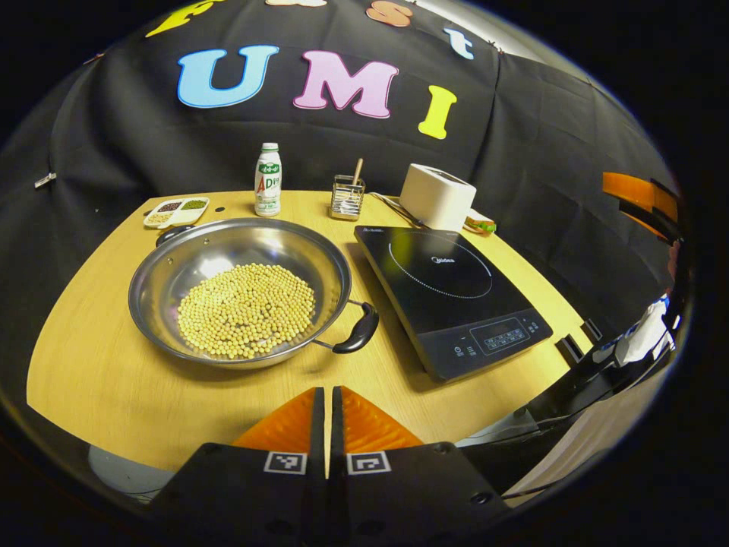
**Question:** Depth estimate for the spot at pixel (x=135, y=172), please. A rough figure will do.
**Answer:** About 46 cm

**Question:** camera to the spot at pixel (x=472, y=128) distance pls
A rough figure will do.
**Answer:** About 85 cm

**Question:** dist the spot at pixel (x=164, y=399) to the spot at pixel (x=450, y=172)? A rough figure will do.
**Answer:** About 124 cm

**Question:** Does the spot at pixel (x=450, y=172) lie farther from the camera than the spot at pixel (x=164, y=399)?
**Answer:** Yes

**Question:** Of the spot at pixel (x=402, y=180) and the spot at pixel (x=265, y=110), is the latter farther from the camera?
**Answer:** No

